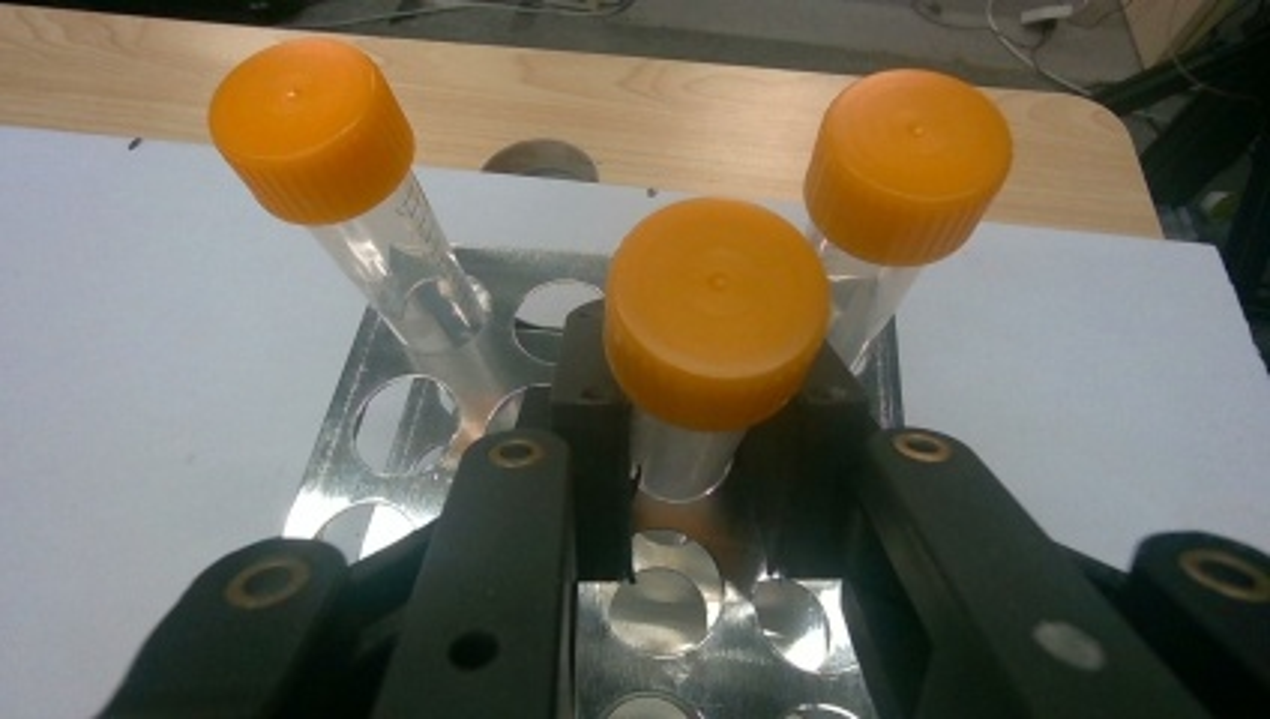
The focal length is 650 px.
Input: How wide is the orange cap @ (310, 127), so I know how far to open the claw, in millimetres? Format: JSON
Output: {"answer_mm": 19}
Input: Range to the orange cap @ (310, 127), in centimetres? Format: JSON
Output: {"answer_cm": 7.2}
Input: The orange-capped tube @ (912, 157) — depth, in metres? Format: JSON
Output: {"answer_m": 0.071}
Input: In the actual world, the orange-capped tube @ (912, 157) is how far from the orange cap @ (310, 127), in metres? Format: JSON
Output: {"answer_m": 0.066}
